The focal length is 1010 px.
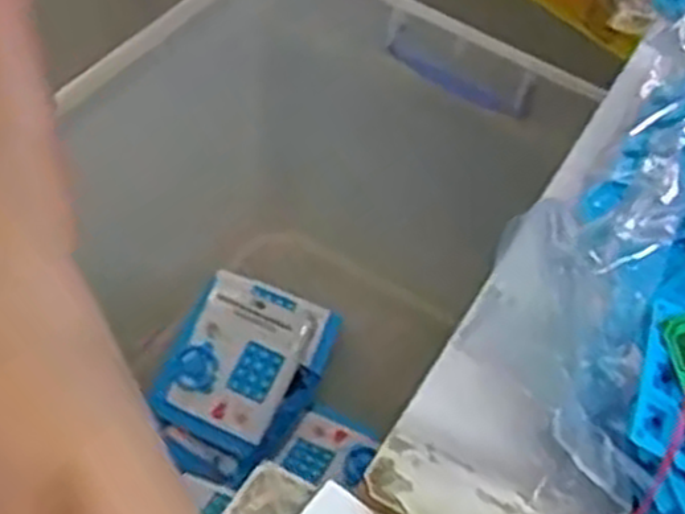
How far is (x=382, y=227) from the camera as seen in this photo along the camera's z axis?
4.292 feet

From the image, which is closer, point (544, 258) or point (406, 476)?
point (406, 476)

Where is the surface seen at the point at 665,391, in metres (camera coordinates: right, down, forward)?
(0.099, 0.041, 0.299)

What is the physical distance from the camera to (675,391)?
0.983 feet

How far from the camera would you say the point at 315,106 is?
1.316 metres

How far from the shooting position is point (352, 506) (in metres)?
0.346

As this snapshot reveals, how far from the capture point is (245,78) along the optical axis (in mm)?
1307

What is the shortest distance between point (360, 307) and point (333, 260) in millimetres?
69

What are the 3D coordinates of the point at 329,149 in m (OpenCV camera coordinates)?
(-0.015, -0.138, 1.320)

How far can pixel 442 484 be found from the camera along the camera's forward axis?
13.66 inches

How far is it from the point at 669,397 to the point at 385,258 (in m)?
1.007

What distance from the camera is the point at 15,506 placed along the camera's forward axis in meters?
0.197

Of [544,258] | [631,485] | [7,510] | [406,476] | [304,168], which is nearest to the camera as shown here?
[7,510]

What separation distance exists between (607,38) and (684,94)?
1247mm

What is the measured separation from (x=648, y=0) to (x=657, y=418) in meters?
0.323

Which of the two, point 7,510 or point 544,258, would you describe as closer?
point 7,510

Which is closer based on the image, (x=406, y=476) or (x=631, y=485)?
(x=631, y=485)

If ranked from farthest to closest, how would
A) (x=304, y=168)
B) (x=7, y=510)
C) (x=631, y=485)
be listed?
(x=304, y=168)
(x=631, y=485)
(x=7, y=510)

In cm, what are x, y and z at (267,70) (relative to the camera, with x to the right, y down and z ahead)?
(-9.3, -23.6, 131.0)

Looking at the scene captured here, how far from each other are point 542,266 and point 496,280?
20 mm

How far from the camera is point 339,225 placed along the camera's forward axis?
1313 mm

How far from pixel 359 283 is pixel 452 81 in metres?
0.330

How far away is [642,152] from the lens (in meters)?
0.410
